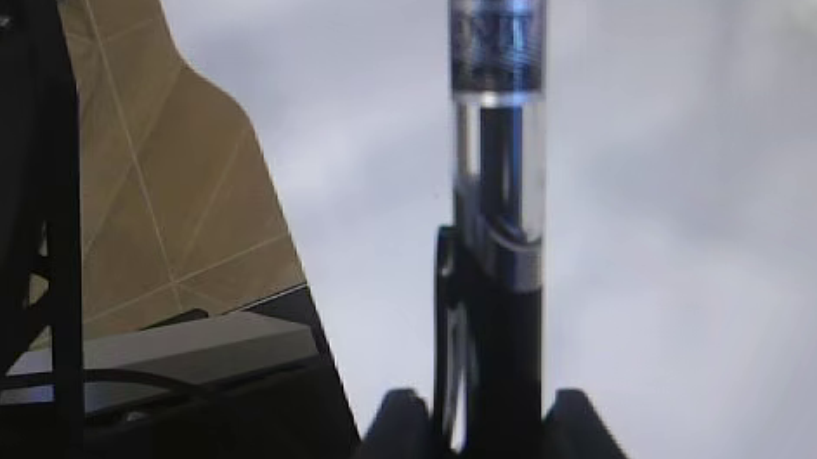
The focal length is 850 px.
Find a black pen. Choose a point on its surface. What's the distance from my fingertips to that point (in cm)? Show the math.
Where the fingertips would meet: pixel (481, 413), depth ≈ 12.1 cm
Black pen: pixel (502, 113), depth ≈ 9.5 cm
Ahead = object depth − fingertip depth = 9.5 − 12.1 = -2.6 cm
Right of the fingertips ≈ 0.3 cm
Down from the fingertips ≈ -3.9 cm
Distance = √(ahead² + right² + down²) = √((-2.6)² + 0.3² + (-3.9)²) = 4.7 cm
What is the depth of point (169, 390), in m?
0.71
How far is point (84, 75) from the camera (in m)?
1.36
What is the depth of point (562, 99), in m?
0.42
